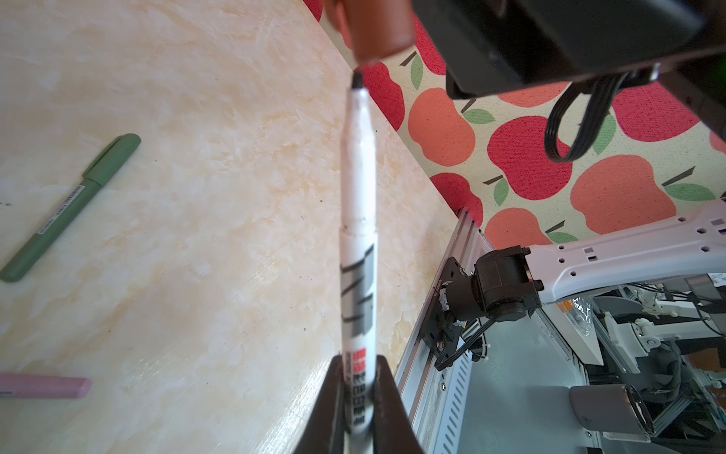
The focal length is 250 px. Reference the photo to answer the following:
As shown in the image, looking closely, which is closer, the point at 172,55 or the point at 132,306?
the point at 132,306

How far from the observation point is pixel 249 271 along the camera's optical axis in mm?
266

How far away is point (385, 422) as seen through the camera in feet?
0.209

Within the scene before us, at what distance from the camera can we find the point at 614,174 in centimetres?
50.9

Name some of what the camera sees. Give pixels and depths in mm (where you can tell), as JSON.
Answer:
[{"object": "dark green pen", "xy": [71, 204], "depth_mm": 195}, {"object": "white pen", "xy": [357, 235], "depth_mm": 63}, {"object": "brown pen cap", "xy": [377, 27]}]

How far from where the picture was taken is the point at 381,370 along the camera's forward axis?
82 millimetres

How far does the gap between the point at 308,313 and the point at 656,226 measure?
405mm

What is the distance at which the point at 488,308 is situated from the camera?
14.36 inches

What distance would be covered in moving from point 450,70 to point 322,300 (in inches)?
10.60

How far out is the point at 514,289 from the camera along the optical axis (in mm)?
342

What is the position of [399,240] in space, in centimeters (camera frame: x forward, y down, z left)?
(45.0, 3.2, -7.5)

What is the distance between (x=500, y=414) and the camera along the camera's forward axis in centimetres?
41.8

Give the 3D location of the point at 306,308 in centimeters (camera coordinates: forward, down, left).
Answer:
(28.8, 9.2, 5.7)

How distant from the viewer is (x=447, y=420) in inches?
13.60

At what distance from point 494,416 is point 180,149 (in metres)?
0.568

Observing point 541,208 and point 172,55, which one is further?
point 541,208

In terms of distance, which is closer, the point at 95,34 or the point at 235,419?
the point at 235,419

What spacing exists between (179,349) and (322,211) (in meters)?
0.214
